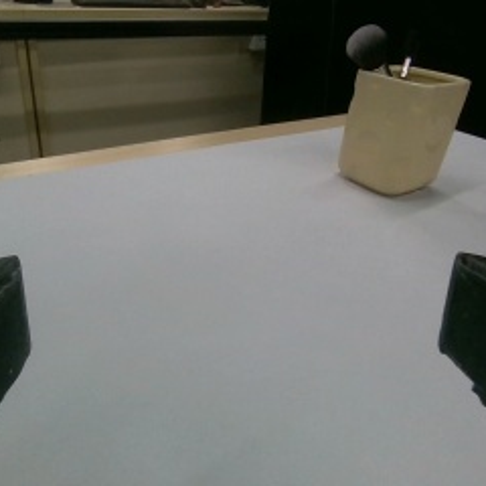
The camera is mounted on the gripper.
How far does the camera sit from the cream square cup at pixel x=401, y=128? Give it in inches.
15.7 inches.
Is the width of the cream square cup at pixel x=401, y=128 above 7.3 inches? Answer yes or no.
No.
